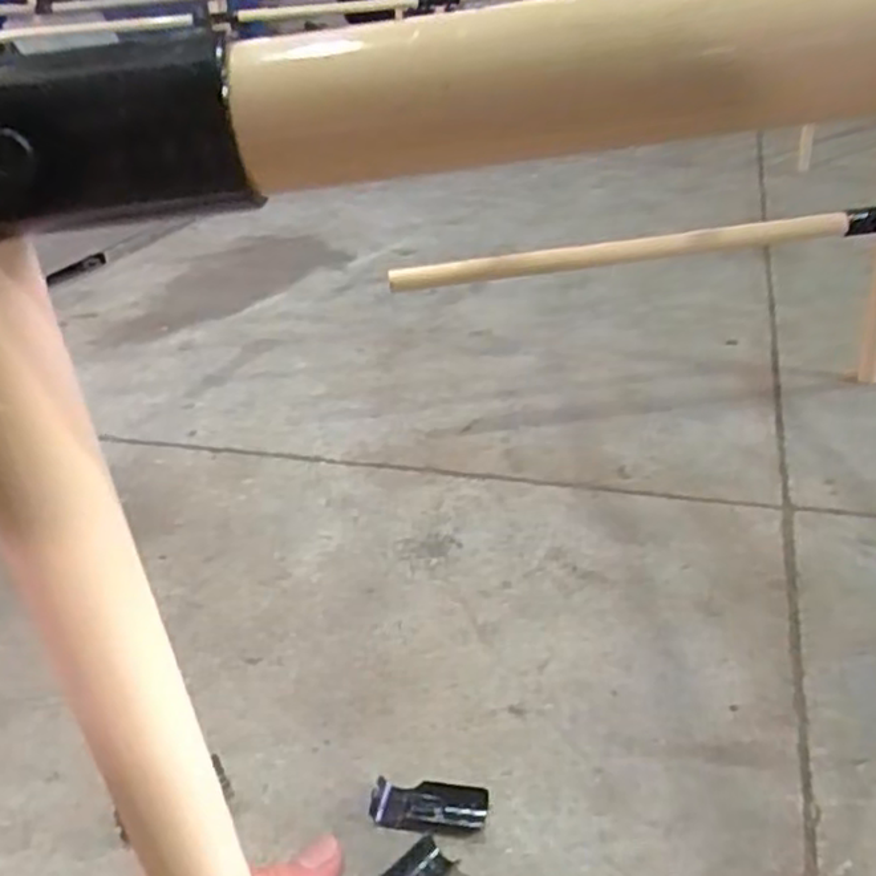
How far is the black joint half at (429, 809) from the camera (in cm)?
57.7
